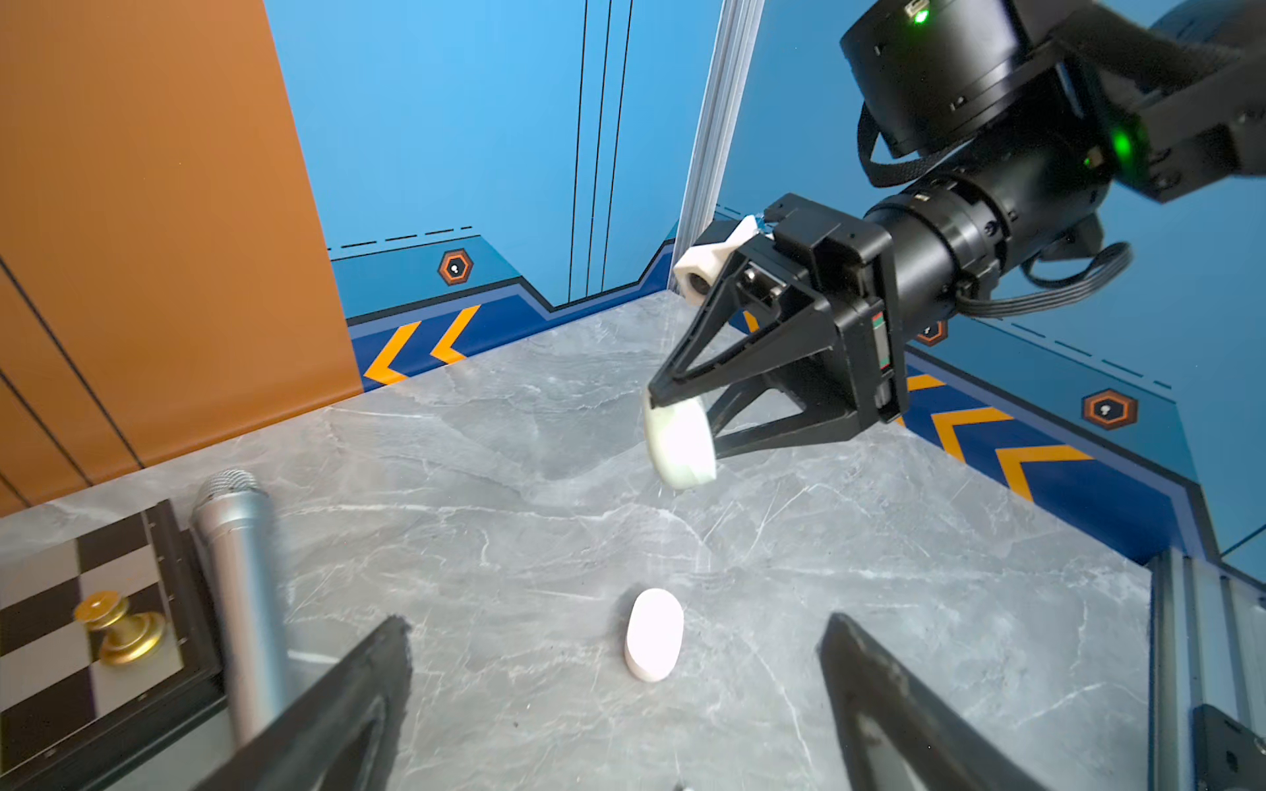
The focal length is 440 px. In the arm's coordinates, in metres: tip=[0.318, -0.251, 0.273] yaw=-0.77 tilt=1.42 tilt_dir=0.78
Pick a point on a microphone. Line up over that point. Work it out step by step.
Microphone: at (231, 506)
Where the gripper would land: below the picture
Gap right in the picture ≈ -0.268 m
Gap up in the picture ≈ 0.186 m
Picture right, in the arm's axes = (cos(yaw), sin(yaw)) = (cos(-0.77), sin(-0.77)) = (0.718, -0.696)
Picture up, in the arm's axes = (-sin(yaw), cos(yaw)) = (0.696, 0.718)
Move = gap right · picture right + gap up · picture up = -0.268 · (0.718, -0.696) + 0.186 · (0.696, 0.718) = (-0.063, 0.320) m
New position = tip + move = (0.318, -0.251) + (-0.063, 0.320) = (0.255, 0.069) m
Distance to move = √((-0.063)² + 0.320²) = 0.326 m
Already lined up (within 0.02 m)? 0.326 ≥ 0.02, so no
